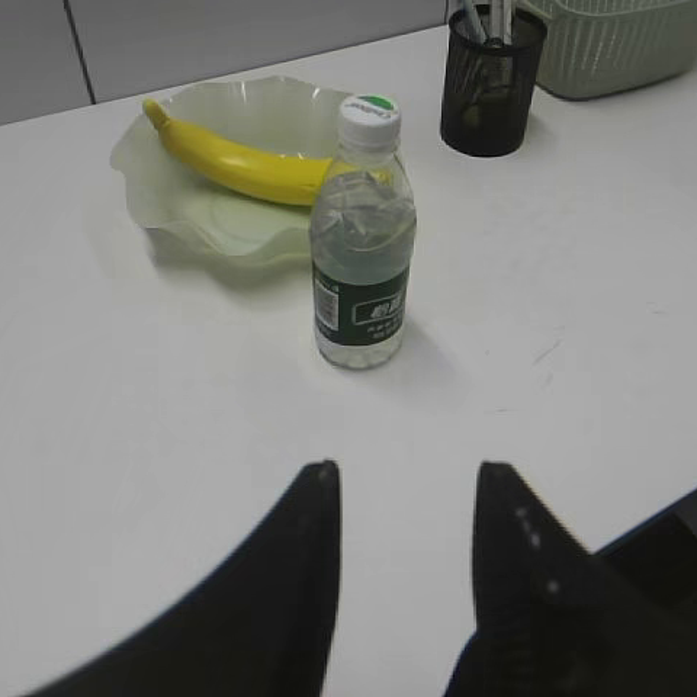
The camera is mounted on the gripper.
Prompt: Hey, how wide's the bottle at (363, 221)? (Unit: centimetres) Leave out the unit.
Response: 5.6

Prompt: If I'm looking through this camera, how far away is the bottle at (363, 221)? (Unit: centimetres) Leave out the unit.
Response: 37.4

